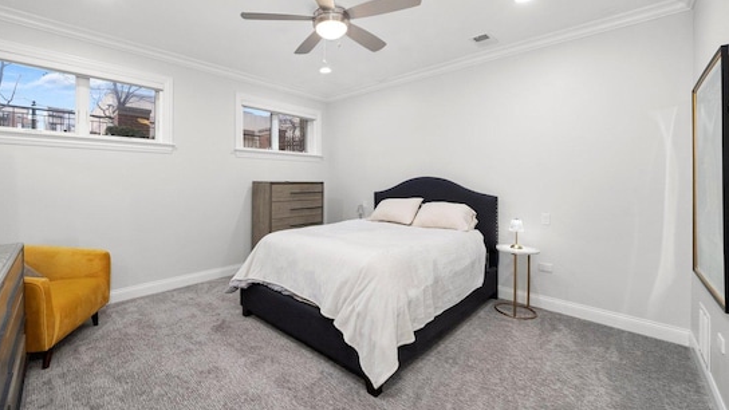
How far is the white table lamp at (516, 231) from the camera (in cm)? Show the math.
Opposite edges: (515, 217), (515, 249)
Actual size ≈ 29.6 cm
Apparent size = 249 - 217 = 32 px
Focal length ≈ 320 px
Depth = focal length * actual size / apparent size = 320 * 29.6 / 32 = 296.0 cm
